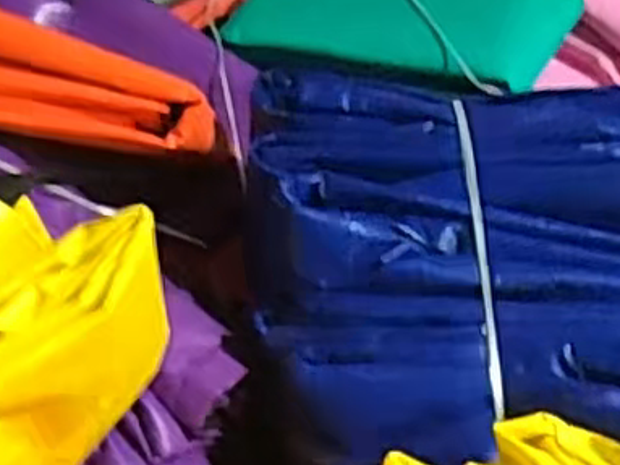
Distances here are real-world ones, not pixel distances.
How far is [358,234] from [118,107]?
217mm

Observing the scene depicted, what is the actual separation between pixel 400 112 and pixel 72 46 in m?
0.25

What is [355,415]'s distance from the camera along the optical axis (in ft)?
2.12

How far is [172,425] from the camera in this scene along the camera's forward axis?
2.239ft

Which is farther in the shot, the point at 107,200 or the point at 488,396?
the point at 107,200

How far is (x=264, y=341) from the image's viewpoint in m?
0.69

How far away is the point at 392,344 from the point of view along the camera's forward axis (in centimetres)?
66.5

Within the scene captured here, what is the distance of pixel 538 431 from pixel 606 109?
0.32 meters

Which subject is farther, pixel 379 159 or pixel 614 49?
pixel 614 49

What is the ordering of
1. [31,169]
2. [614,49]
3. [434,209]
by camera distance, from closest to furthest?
[434,209] < [31,169] < [614,49]

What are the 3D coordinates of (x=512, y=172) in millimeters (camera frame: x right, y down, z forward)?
(140, -41, 726)

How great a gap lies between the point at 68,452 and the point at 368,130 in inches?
12.50

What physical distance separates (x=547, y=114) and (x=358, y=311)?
216 mm

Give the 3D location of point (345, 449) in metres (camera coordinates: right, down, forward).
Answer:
(0.022, 0.135, 0.644)

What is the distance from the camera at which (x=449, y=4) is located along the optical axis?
0.97m

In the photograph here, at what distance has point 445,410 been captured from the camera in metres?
0.65

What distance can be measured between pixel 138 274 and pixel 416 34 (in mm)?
513

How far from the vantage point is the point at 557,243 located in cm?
69.3

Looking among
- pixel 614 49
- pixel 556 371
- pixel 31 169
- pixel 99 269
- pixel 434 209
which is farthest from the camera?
pixel 614 49

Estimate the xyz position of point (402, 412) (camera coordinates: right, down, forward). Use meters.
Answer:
(0.057, 0.111, 0.646)

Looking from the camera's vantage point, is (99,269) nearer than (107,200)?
Yes

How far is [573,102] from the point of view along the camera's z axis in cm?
76.9

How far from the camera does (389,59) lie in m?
0.93
